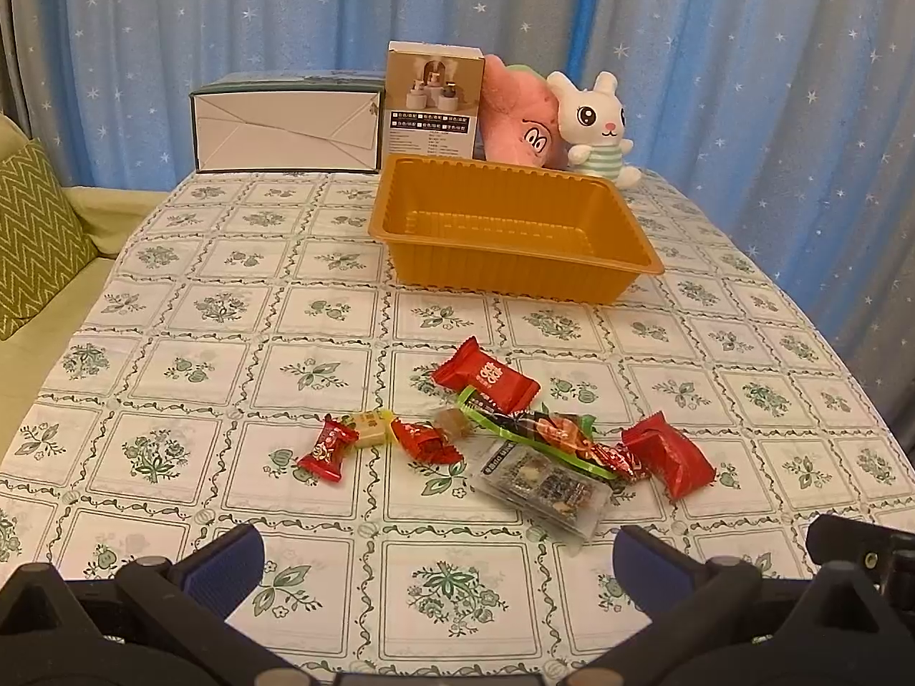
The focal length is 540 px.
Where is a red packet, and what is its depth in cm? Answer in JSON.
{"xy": [323, 459], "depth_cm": 33.0}
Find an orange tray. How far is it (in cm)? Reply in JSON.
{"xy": [454, 223], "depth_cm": 60.5}
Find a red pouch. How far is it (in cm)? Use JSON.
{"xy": [661, 449], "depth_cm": 34.5}
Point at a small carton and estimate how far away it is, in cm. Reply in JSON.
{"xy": [431, 81], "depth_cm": 64.6}
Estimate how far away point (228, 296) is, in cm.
47.0
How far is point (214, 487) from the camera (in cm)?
31.9
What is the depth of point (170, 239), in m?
0.54
